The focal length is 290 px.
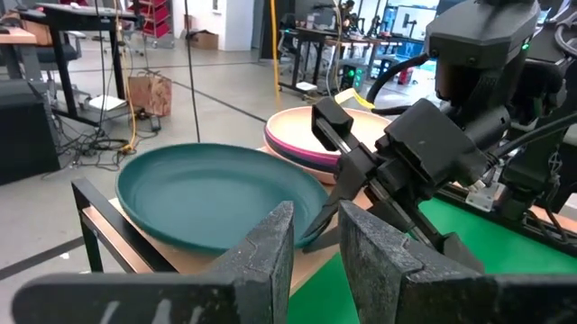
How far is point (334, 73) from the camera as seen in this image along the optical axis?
451.8 cm

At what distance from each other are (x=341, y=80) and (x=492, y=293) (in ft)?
16.30

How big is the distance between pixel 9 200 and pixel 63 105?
127.0 cm

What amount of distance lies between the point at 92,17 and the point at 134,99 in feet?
2.53

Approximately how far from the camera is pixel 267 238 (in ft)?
0.24

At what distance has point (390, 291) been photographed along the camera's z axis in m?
0.06

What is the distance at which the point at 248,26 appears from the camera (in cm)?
607.4

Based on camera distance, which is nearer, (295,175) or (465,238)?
(295,175)

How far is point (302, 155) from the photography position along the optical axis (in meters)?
0.36

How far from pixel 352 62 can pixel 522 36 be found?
15.685ft

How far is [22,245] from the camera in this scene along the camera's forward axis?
54.91 inches

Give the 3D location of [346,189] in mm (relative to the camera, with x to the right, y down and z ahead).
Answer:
(47, 21, 245)

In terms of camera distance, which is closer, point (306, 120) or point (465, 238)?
point (306, 120)

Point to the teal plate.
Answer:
(207, 194)

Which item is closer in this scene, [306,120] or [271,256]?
[271,256]

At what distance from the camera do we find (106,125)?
2.66 meters

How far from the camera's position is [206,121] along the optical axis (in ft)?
9.96

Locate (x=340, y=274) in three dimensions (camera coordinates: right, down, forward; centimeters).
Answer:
(7.7, 17.1, 45.0)
